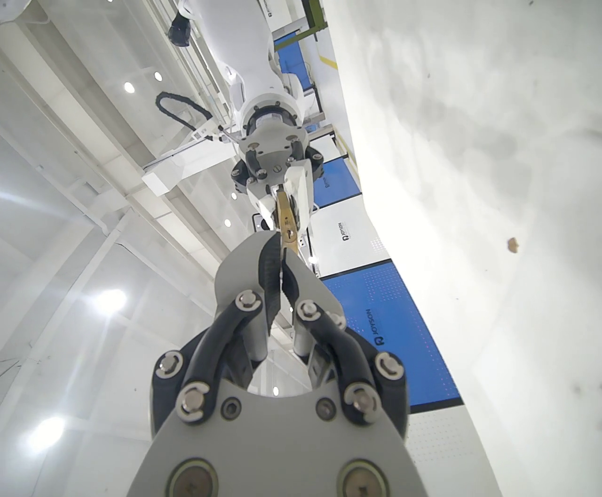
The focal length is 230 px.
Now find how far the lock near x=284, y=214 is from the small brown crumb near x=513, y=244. About 7.1 in.
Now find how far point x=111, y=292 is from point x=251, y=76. About 138.9 in.
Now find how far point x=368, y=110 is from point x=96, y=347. About 139.7 in.
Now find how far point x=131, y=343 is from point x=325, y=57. About 198.8 in.
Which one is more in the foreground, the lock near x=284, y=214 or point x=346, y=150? The lock near x=284, y=214.
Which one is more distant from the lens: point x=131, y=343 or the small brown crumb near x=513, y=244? Point x=131, y=343.
